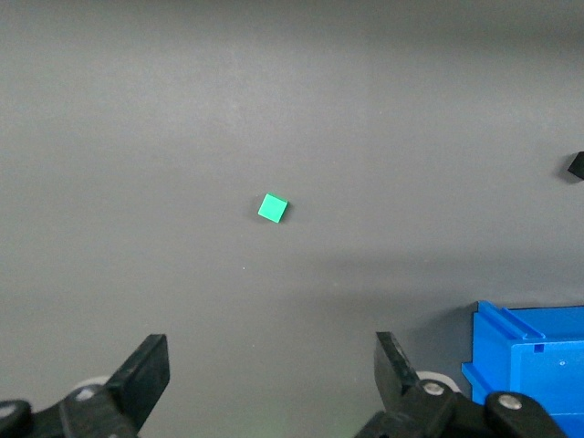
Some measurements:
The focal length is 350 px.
Need depth of the spot at pixel 365,397 from the camera. Report lengths in centimeters. Roughly 64.9 cm.
What's the camera's distance to the spot at pixel 182,405, in centimeters? Roughly 66.3 cm.
Estimate how far from the lens the spot at pixel 56,277 is. Report lengths in centimeters. Approximately 62.4 cm.
Kindly provide the distance between the spot at pixel 280,218 and the spot at pixel 365,397. Report lengths in centimeters. About 36.8 cm apart.
Work out how far the spot at pixel 422,250 is from the spot at pixel 56,277. Report lengths in centimeters. About 64.4 cm.
distance camera the spot at pixel 568,140
Report lengths in centimeters. Around 55.9 cm.
Can you tell how far the spot at pixel 280,218 is from the camera, in centimeters? Looks like 59.4 cm.
